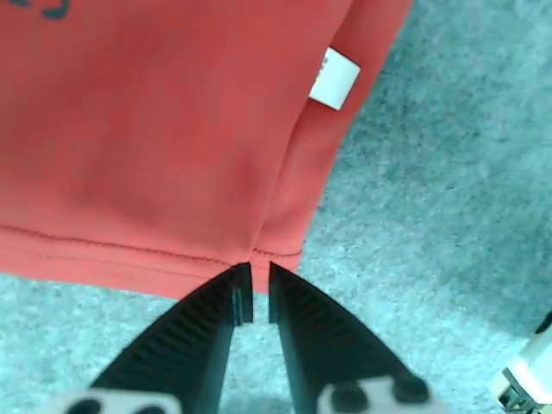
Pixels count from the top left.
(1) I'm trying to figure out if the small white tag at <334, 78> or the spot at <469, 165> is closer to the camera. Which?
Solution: The small white tag at <334, 78>.
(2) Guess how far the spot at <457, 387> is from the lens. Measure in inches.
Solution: 9.1 inches.
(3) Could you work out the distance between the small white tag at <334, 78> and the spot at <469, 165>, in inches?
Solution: 2.8 inches.
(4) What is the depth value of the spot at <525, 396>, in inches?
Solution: 9.6 inches.
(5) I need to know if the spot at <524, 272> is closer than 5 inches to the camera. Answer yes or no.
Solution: No.
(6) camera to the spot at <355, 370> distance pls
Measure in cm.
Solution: 8.4 centimeters.
